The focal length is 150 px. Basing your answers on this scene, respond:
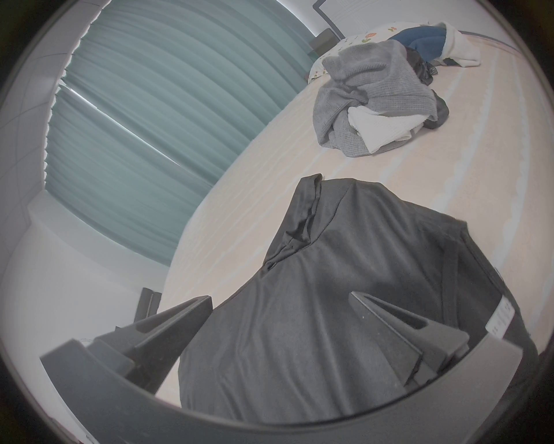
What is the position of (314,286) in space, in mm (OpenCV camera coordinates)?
(42, 70, 154)

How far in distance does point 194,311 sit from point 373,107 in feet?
0.916

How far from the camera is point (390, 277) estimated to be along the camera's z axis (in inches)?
4.10

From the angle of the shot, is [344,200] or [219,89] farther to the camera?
[219,89]

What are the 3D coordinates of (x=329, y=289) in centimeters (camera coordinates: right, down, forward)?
(5.4, 6.9, 14.1)

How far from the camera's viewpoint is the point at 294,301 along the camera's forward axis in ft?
0.531

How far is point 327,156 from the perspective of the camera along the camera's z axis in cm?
26.0

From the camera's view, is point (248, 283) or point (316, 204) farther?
point (248, 283)

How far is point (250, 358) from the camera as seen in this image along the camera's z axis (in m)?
0.156

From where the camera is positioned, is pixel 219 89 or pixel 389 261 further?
pixel 219 89

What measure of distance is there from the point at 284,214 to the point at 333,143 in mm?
159

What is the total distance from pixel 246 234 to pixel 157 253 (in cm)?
234.1

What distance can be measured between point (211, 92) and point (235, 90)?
19.8cm

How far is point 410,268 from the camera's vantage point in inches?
3.71

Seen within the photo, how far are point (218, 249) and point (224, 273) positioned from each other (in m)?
0.109

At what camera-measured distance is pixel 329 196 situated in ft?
0.624

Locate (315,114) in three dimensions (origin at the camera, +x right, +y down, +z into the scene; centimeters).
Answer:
(7.9, -21.7, 25.7)

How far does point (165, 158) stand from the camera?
115.1 centimetres

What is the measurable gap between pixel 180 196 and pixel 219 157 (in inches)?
24.05

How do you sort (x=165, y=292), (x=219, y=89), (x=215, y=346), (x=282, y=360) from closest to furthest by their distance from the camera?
(x=282, y=360)
(x=215, y=346)
(x=165, y=292)
(x=219, y=89)

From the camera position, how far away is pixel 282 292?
17.9 cm

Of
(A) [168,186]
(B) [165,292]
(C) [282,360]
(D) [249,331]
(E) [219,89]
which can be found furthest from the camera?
(A) [168,186]

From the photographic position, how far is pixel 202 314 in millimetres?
76
